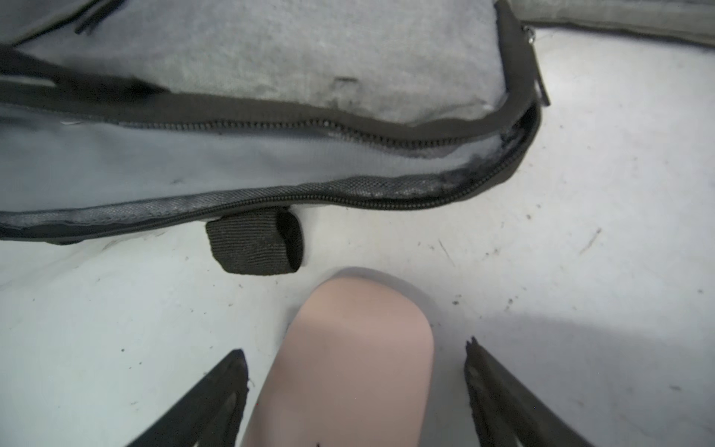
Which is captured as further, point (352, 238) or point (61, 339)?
point (61, 339)

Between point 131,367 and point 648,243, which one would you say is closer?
point 648,243

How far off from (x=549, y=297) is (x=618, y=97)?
93 mm

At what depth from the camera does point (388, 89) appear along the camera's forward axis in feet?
0.269

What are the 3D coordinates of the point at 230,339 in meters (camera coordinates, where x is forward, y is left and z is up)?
(0.126, 0.061, -0.056)

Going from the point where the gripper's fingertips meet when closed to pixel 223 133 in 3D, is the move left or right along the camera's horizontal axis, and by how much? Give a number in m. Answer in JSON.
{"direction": "left", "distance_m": 0.044}

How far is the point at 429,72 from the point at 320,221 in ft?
0.263

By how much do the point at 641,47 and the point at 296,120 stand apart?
0.166 meters

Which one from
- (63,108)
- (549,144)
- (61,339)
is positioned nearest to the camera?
(63,108)

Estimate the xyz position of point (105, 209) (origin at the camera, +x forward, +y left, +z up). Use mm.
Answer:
(131, 129, 5)

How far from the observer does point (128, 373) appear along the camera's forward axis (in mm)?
134

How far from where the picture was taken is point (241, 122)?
0.077 metres

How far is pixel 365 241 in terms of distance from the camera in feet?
0.405

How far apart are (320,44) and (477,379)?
0.120 m

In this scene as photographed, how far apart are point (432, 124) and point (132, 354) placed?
7.25 inches

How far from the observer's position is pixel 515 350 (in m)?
0.096

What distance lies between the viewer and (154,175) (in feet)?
0.336

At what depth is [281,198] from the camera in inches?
4.28

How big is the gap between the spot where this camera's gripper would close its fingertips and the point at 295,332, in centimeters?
2.6

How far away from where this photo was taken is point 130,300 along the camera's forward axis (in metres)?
0.148

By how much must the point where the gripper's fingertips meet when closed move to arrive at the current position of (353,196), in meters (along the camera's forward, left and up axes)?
(0.010, 0.001, 0.060)

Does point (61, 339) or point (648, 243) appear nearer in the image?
point (648, 243)

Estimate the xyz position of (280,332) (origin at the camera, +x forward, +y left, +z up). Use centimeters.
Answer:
(12.0, 3.5, -5.0)

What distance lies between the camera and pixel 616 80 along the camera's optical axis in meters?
0.116

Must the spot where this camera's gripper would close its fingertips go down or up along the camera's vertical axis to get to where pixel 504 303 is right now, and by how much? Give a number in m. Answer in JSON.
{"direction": "up", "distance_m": 0.020}

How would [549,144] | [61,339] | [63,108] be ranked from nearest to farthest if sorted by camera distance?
[63,108] < [549,144] < [61,339]

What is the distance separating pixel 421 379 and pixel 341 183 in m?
0.075
